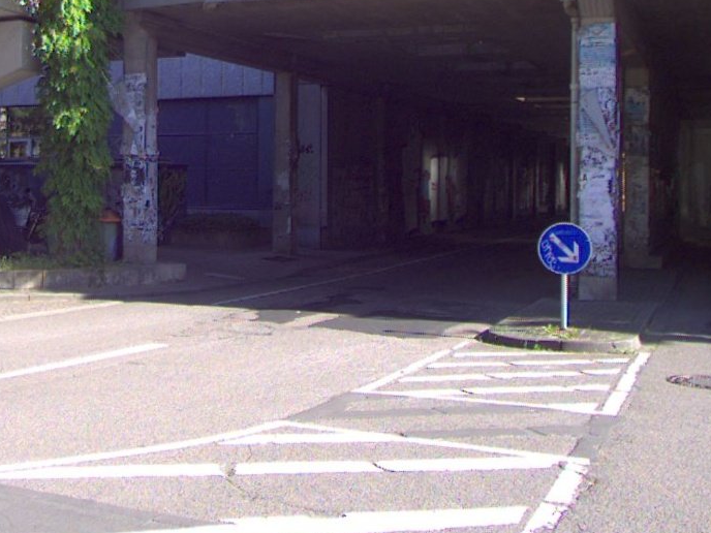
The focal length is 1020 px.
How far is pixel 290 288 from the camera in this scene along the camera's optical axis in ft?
61.9

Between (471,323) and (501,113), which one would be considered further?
(501,113)

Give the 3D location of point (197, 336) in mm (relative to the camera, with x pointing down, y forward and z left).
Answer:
(807, 12047, 1878)

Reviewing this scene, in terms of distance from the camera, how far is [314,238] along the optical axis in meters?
29.2

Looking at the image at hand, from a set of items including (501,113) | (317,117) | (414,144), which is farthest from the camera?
(501,113)

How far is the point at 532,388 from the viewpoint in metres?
9.32

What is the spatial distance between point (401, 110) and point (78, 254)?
69.5 feet

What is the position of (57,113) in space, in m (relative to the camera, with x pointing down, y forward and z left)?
(-2.57, 17.18, 5.20)

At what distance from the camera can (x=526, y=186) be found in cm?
6156

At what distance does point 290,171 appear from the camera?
29.7 m

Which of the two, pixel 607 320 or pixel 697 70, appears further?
pixel 697 70

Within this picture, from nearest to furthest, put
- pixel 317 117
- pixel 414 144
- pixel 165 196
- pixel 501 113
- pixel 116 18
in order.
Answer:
1. pixel 116 18
2. pixel 165 196
3. pixel 317 117
4. pixel 414 144
5. pixel 501 113

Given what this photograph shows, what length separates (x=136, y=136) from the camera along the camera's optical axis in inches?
753

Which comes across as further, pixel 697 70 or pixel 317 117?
pixel 697 70

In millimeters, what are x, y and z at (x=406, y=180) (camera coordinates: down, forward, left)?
(-3017, 37898, -1740)

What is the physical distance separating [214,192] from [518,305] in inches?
636

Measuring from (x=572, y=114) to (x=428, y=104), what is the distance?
23.2 meters

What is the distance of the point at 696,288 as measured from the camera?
1971 centimetres

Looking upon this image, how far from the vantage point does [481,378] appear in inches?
385

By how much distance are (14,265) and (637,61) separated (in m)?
14.1

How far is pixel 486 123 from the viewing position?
51227 mm

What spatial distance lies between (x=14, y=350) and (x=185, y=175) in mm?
20290

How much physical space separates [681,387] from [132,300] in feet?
29.9
